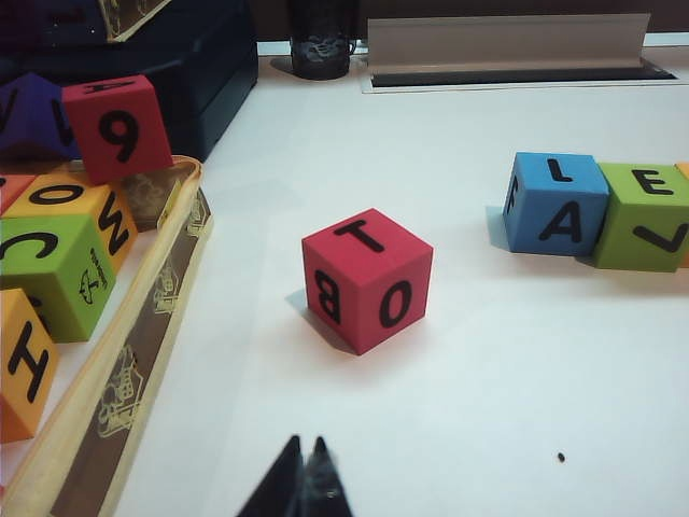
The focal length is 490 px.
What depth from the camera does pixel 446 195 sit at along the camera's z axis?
39.6 centimetres

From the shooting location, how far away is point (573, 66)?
64.7 centimetres

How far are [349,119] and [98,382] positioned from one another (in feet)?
1.285

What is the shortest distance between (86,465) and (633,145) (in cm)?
49.3

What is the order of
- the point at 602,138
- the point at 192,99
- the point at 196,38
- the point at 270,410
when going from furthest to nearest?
the point at 602,138 > the point at 196,38 > the point at 192,99 > the point at 270,410

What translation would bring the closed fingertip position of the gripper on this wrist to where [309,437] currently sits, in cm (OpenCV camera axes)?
(-1.1, 4.5, 13.2)

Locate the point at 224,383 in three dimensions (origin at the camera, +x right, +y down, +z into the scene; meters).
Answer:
(-0.066, 0.064, 0.252)

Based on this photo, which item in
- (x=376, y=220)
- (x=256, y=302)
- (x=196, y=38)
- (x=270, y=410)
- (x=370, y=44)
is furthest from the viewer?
(x=370, y=44)

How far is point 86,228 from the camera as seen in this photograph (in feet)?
0.917

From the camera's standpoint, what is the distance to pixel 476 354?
0.264m

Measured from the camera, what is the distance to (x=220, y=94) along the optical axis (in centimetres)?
46.4

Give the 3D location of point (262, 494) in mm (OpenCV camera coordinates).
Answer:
(-15, 38, 79)

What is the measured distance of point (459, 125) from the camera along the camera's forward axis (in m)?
0.503

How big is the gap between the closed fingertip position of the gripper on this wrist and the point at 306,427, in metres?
0.143

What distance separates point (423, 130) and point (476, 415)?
331 millimetres

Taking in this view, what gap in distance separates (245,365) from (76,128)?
173mm

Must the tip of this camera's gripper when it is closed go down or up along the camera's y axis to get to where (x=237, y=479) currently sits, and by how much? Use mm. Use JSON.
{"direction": "down", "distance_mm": 57}

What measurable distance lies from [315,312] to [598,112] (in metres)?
0.413

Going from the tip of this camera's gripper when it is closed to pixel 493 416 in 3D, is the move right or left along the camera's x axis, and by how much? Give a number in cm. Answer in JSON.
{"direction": "right", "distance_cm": 7.6}

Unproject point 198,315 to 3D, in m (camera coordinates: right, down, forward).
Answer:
(-0.093, 0.033, 0.292)

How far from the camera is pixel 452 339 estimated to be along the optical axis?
27.3 centimetres

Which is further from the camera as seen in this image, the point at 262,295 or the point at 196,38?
the point at 196,38

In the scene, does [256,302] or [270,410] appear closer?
[270,410]

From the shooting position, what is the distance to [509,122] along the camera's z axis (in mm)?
509

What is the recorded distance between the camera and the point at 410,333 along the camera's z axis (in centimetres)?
27.7

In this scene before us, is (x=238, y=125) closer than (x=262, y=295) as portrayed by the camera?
No

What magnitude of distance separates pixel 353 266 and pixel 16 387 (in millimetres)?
163
